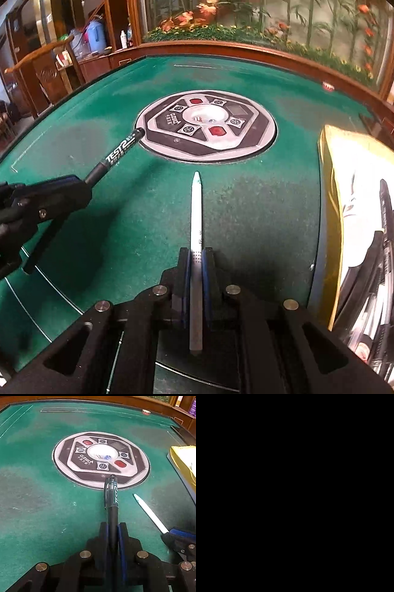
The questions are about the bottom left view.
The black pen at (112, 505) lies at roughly 0.14 m from the camera.
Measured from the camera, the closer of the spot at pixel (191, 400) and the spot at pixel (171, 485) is the spot at pixel (171, 485).
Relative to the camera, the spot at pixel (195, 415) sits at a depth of 1.05 m.
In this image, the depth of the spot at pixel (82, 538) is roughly 0.16 m.
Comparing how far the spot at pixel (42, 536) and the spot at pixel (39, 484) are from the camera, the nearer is the spot at pixel (42, 536).
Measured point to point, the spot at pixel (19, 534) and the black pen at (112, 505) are 0.12 m apart.
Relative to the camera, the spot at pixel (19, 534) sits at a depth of 0.15 m.
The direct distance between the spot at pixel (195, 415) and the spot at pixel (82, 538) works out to 1.61 m.
